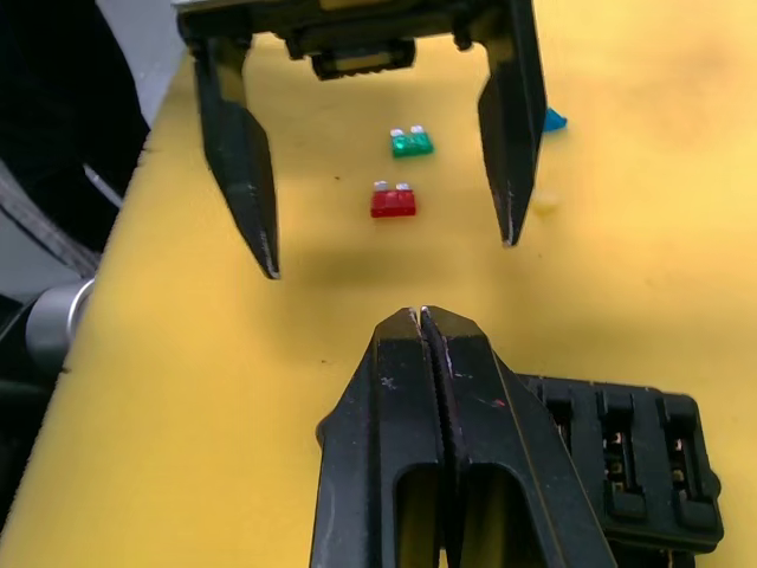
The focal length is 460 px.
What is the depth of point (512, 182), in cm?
12.6
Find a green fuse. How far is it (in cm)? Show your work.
Position in the image: (416, 142)
Edge pixels: (391, 144), (430, 138)
Apparent span = √((430 - 391)² + (144 - 138)²) = 39 px
Real span ≈ 1.7 cm
Distance = focal length · real span / apparent span = 460 · 1.7 / 39 = 20.1 cm
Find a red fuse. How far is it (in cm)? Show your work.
Position in the image: (390, 201)
Edge pixels: (373, 199), (414, 199)
Apparent span = 414 - 373 = 41 px
Real span ≈ 1.6 cm
Distance = focal length · real span / apparent span = 460 · 1.6 / 41 = 18.0 cm
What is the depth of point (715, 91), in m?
0.204
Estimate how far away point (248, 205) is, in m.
0.128
